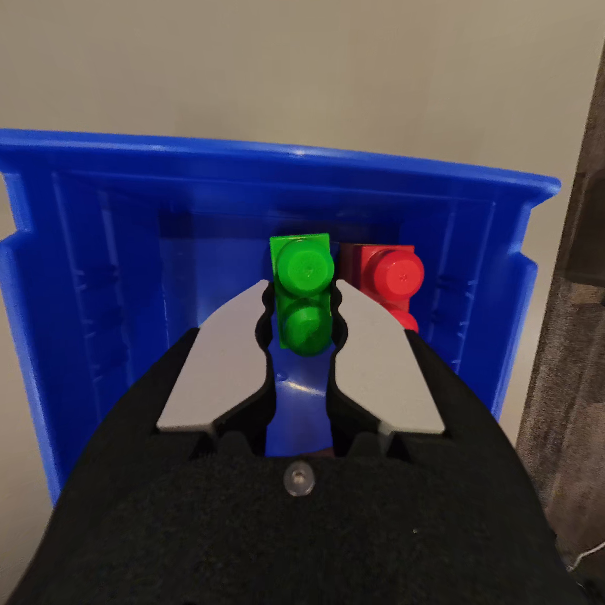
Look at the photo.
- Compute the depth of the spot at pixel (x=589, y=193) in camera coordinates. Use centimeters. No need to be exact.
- approximately 95 cm
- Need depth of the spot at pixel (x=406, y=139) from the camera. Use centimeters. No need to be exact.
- approximately 19 cm
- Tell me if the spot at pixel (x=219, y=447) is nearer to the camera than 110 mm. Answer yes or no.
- yes
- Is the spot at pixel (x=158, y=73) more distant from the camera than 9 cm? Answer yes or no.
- yes
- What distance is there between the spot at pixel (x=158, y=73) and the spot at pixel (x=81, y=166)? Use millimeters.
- approximately 115 mm
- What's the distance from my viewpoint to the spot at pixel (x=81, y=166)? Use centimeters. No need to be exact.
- approximately 10 cm
